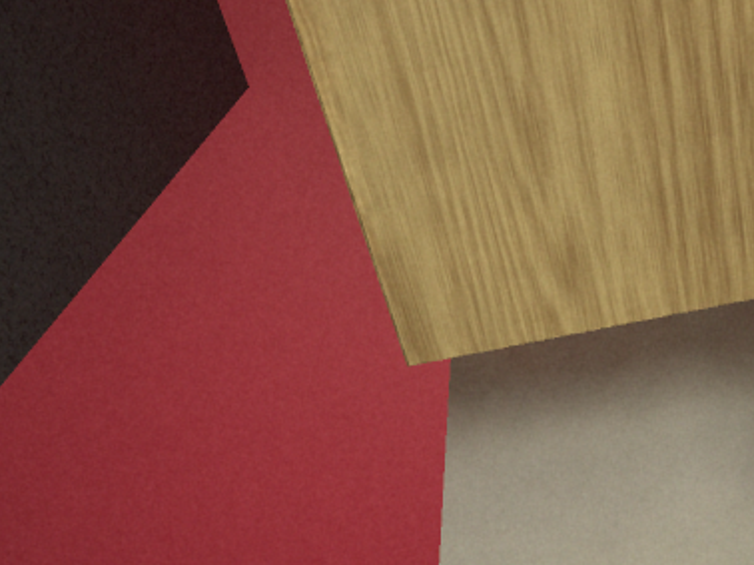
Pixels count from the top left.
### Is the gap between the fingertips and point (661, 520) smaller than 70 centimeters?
Yes.

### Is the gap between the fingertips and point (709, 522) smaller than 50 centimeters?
Yes.

